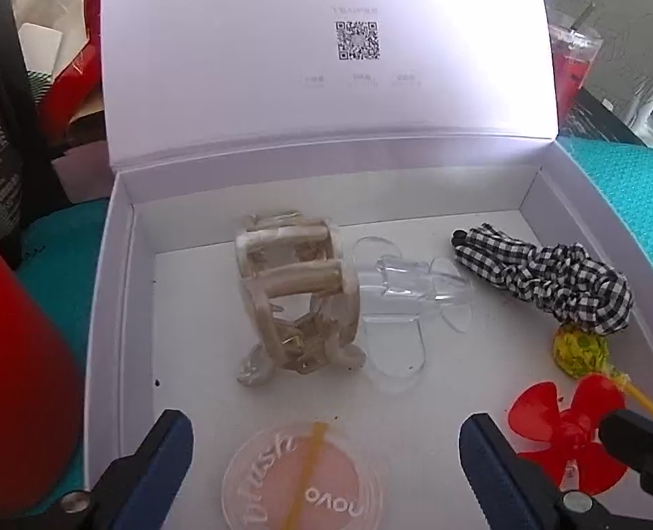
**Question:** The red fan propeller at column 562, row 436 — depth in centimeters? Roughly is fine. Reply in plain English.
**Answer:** Close to 13 centimeters.

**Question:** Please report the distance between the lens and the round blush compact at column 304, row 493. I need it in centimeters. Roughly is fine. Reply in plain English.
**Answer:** Close to 12 centimeters.

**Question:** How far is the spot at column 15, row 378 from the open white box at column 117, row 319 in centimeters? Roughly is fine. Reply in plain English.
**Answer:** approx 4 centimeters

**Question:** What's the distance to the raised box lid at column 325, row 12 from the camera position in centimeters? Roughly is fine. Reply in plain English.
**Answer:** About 16 centimeters.

